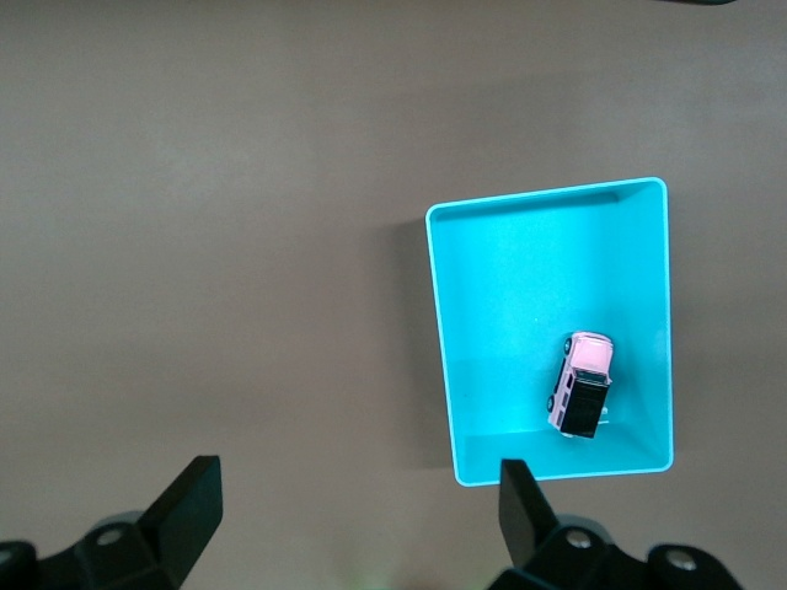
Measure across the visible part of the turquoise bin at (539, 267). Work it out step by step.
True size ≈ 25.9 cm
Edge pixels: (441, 344), (670, 323)
Size in pixels = sqrt((670 - 441)^2 + (344 - 323)^2) = 230 px
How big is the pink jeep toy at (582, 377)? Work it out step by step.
True size ≈ 12.7 cm
Edge pixels: (566, 434), (596, 333)
Size in pixels = sqrt((596 - 566)^2 + (434 - 333)^2) = 105 px
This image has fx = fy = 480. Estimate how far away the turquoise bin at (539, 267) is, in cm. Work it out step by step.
Depth = focal length * true size / size in pixels = 480 * 25.9 / 230 = 54.1 cm
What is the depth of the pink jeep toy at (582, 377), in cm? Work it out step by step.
Depth = focal length * true size / size in pixels = 480 * 12.7 / 105 = 58.1 cm
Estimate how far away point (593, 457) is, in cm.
55.0
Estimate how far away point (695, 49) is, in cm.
52.8
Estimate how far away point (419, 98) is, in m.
0.559
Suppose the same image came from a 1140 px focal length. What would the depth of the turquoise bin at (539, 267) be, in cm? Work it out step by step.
Depth = focal length * true size / size in pixels = 1140 * 25.9 / 230 = 128.4 cm
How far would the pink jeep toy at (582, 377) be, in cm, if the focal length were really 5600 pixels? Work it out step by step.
Depth = focal length * true size / size in pixels = 5600 * 12.7 / 105 = 677.3 cm
